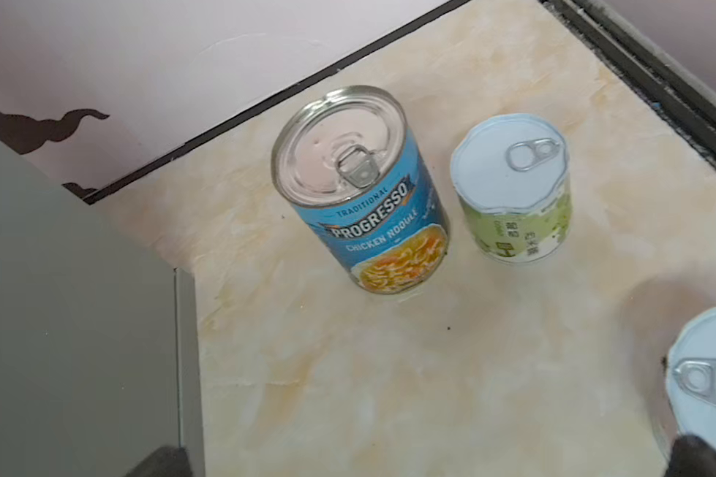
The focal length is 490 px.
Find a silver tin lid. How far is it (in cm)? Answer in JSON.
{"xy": [337, 150], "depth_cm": 29.1}
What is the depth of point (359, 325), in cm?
34.5
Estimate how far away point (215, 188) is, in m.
0.460
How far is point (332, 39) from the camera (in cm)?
53.7
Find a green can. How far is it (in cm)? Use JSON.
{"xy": [513, 154], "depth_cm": 31.4}
